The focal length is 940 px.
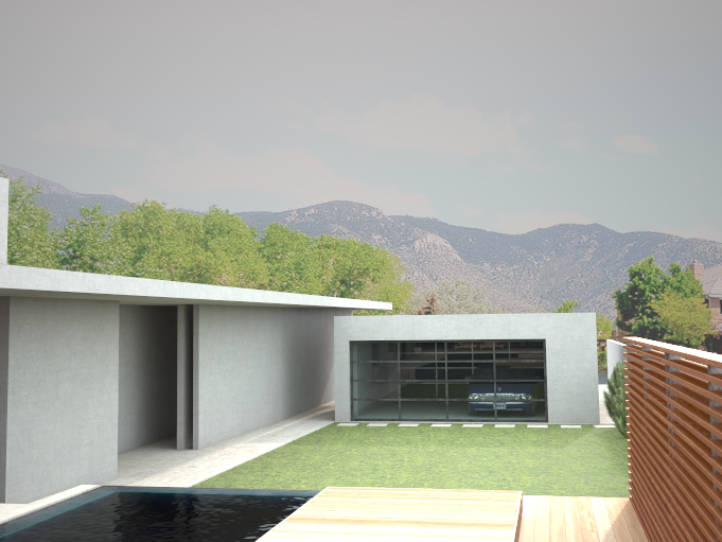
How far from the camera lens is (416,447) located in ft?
64.4

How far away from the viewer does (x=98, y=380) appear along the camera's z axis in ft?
49.7

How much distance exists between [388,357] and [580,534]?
16336mm

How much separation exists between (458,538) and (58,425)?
27.2 feet

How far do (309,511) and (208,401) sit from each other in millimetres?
11752

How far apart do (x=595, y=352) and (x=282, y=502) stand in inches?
590

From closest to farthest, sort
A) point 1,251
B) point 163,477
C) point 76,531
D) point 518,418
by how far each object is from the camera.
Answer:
point 76,531 → point 1,251 → point 163,477 → point 518,418

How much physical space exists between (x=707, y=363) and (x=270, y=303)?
1605 cm

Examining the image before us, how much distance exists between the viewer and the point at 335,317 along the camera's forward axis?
25116mm

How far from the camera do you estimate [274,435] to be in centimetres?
2189

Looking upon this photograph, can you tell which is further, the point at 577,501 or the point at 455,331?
the point at 455,331

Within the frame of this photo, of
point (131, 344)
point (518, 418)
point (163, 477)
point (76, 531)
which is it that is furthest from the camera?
point (518, 418)

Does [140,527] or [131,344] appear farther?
[131,344]

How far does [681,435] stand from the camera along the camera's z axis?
5.96 metres

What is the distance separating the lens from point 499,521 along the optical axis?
8086 millimetres

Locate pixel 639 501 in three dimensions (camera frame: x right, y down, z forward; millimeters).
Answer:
(2681, 2210, 9127)

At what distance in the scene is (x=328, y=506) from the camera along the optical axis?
8830mm

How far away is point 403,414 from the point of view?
24787 millimetres

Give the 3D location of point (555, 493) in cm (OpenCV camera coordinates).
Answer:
(286, 328, 1400)

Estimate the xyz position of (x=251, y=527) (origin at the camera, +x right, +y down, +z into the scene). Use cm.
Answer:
(-105, 246, 911)

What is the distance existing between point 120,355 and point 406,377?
329 inches

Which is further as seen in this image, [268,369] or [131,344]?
[268,369]

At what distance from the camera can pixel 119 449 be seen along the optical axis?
19.1 meters
